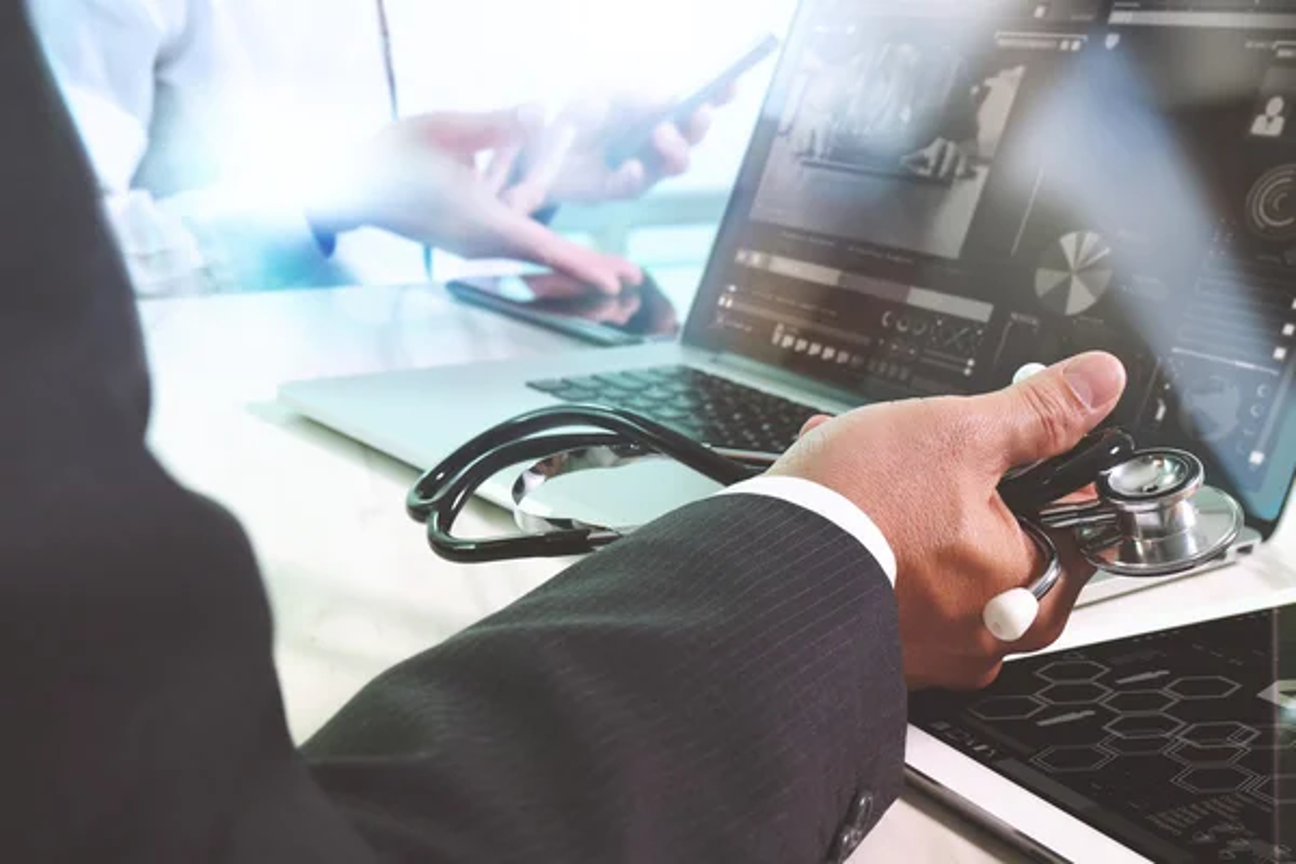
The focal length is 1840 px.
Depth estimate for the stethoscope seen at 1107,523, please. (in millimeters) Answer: 710
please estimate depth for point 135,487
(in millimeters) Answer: 508
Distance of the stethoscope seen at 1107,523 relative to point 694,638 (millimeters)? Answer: 191
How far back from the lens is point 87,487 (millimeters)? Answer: 501
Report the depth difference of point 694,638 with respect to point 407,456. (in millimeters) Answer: -333
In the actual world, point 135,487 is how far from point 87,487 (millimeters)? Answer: 13
